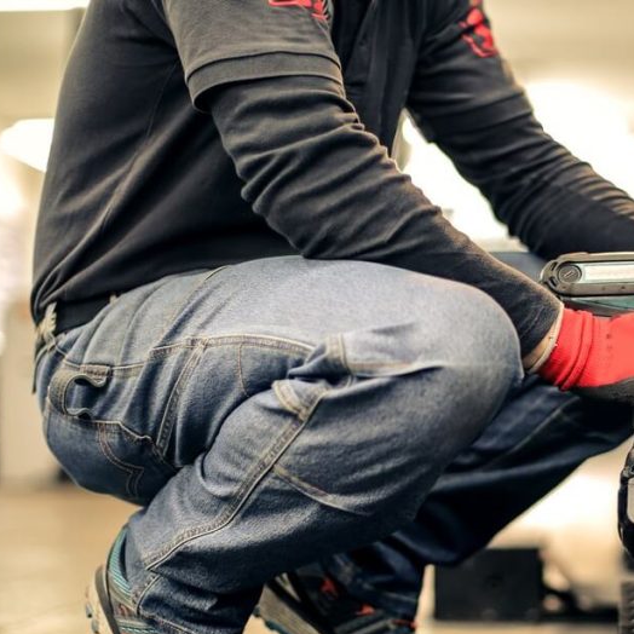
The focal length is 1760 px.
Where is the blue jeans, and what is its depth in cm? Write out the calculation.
Position in the image: (303, 431)
Edges: (50, 442), (624, 421)
Apparent size = sqrt((624 - 50)^2 + (442 - 421)^2) = 574 px
Actual size: about 55.8 cm
Depth = focal length * actual size / apparent size = 1760 * 55.8 / 574 = 171.1 cm
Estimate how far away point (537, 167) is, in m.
2.147
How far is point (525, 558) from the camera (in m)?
2.540
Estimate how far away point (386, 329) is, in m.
1.654
